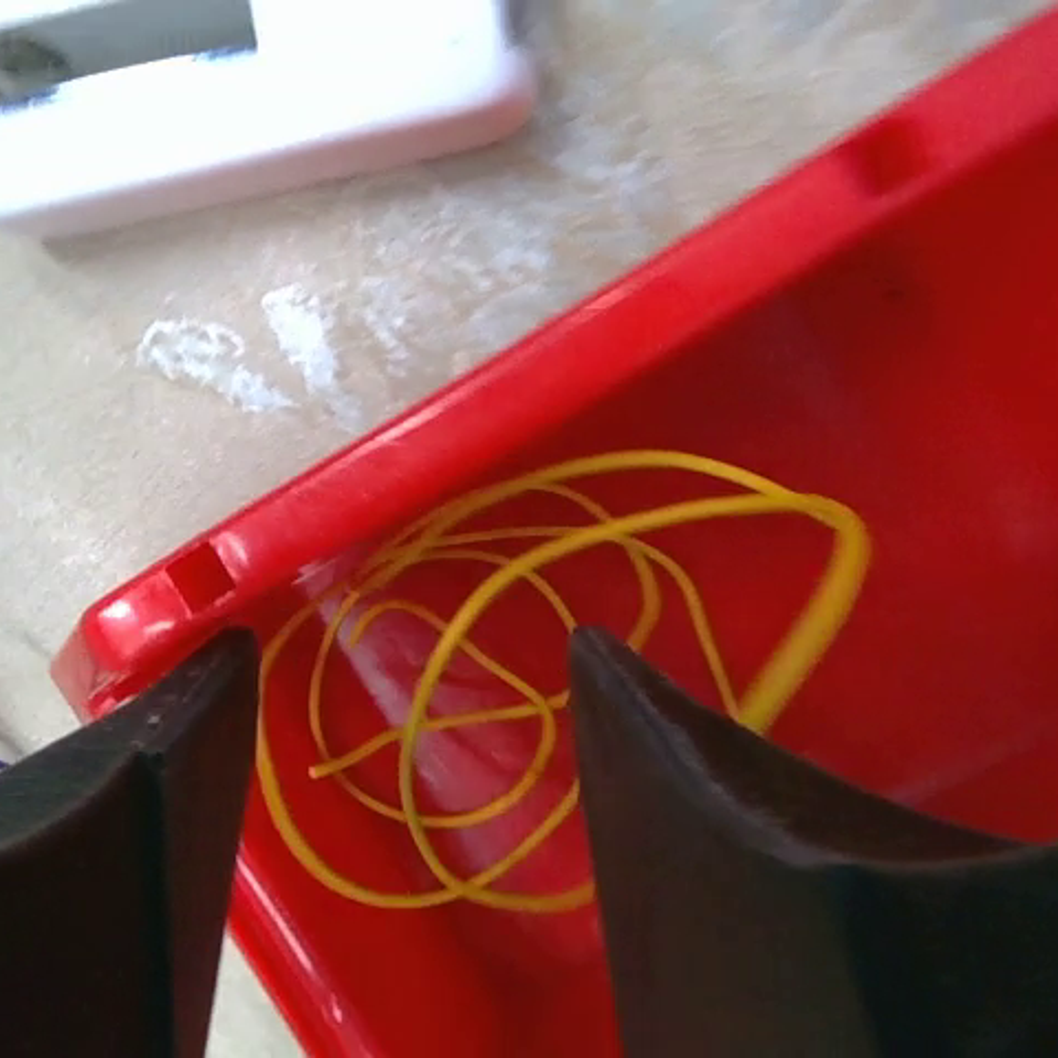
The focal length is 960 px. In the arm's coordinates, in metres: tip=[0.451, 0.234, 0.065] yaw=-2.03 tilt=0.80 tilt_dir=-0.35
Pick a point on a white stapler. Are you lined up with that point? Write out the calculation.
White stapler: pixel (221, 91)
Going straight down, the gripper lands at: (436, 600)
Error right in the picture ≈ -0.033 m
Error up in the picture ≈ 0.089 m
Picture right, in the arm's axes = (cos(yaw), sin(yaw)) = (cos(-2.03), sin(-2.03)) = (-0.443, -0.896)
Picture up, in the arm's axes = (-sin(yaw), cos(yaw)) = (0.896, -0.443)
Move = error right × picture right + error up × picture up = -0.033 × (-0.443, -0.896) + 0.089 × (0.896, -0.443) = (0.094, -0.010) m
Goal = tip + move = (0.451, 0.234) + (0.094, -0.010) = (0.545, 0.224) m
Length of the move = √(0.094² + (-0.010)²) = 0.095 m
Lined up (within 0.02 m)? 0.095 ≥ 0.02, so no
